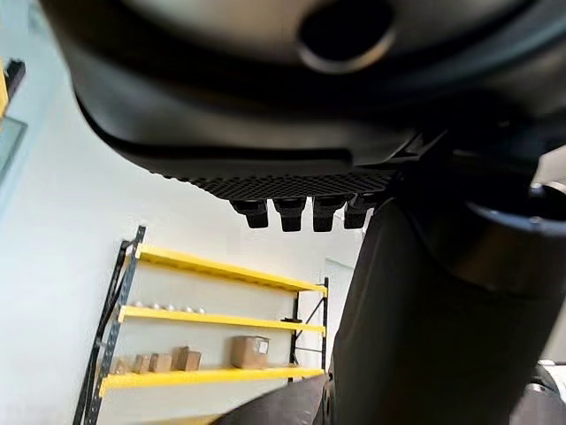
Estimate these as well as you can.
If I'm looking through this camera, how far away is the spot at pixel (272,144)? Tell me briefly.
Close to 61 mm.
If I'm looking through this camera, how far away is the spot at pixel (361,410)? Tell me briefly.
Close to 74 mm.
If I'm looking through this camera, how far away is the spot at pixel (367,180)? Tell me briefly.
Close to 75 mm.
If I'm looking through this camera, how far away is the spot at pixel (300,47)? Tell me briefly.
Close to 46 mm.
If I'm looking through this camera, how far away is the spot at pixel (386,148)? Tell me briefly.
Close to 62 mm.
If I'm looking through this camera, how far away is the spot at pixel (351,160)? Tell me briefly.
Close to 65 mm.
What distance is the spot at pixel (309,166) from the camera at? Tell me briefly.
About 68 mm from the camera.
